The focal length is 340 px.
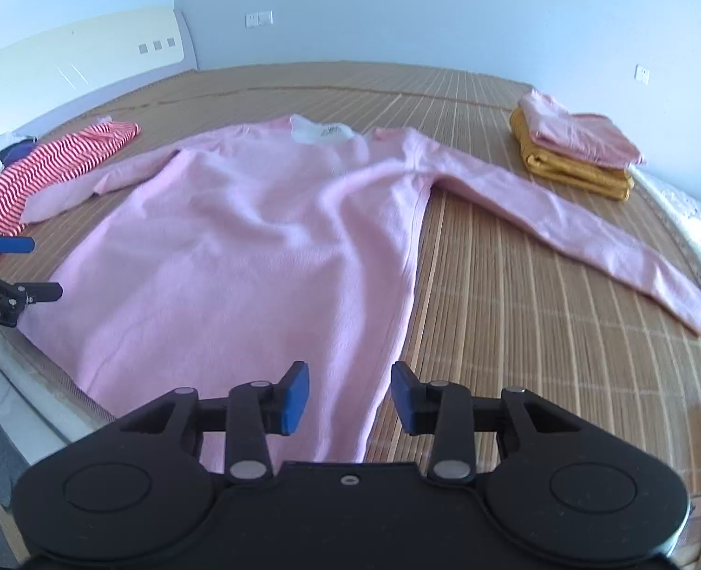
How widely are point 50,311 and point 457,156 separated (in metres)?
0.485

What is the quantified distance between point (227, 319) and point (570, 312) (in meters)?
0.256

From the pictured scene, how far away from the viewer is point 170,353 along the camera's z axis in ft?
0.679

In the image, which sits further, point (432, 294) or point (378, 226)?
point (378, 226)

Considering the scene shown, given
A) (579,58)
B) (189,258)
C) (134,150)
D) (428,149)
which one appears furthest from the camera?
(579,58)

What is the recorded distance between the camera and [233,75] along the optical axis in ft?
4.171

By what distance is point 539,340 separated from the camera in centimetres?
21.5

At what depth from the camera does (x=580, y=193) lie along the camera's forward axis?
377mm

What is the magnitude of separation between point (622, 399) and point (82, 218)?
60.7cm

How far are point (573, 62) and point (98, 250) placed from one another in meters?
1.976

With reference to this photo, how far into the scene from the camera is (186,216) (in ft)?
1.064

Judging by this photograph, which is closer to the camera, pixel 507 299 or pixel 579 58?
pixel 507 299

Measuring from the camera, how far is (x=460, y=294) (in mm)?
247

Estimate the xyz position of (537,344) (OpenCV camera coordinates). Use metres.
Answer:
(0.129, 0.041, 0.212)

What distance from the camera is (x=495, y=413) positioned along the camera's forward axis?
0.282ft

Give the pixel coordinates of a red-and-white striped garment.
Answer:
[59,169]

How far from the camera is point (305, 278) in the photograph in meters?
0.252

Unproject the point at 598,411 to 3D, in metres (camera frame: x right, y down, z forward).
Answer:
(0.160, 0.081, 0.170)

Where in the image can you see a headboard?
(82, 53)
